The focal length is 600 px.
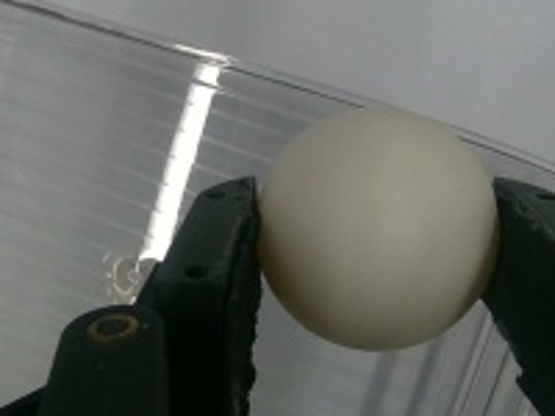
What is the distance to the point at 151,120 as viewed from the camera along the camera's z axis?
0.232m

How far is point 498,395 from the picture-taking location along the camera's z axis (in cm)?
21.2

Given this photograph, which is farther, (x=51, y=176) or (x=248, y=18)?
(x=51, y=176)

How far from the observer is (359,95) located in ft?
0.703

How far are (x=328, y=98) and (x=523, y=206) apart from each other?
14.2 cm

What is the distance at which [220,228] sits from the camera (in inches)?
3.15

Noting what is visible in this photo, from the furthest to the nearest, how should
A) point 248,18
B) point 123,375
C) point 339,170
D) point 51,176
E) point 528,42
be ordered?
point 51,176 → point 248,18 → point 528,42 → point 339,170 → point 123,375

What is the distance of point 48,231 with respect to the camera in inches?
9.66

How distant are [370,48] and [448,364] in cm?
11.7

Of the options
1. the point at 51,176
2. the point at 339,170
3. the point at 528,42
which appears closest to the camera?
the point at 339,170

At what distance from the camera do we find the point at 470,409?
0.214 metres

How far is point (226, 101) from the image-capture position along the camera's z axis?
8.85 inches

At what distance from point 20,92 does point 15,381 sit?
4.59 inches

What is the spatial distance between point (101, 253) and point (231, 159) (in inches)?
2.54

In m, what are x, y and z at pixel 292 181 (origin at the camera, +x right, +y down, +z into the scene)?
(0.002, -0.004, 0.085)

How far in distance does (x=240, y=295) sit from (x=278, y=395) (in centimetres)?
16.5

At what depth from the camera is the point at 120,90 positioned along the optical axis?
23.3 centimetres

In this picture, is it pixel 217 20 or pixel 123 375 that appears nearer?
pixel 123 375

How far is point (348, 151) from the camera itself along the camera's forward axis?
3.28 inches

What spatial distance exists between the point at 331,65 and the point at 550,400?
0.542ft

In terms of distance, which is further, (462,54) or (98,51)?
(98,51)

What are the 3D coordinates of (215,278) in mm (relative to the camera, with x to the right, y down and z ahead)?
(-7, 8, 68)

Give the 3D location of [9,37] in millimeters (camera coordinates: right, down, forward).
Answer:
(-105, -67, 242)
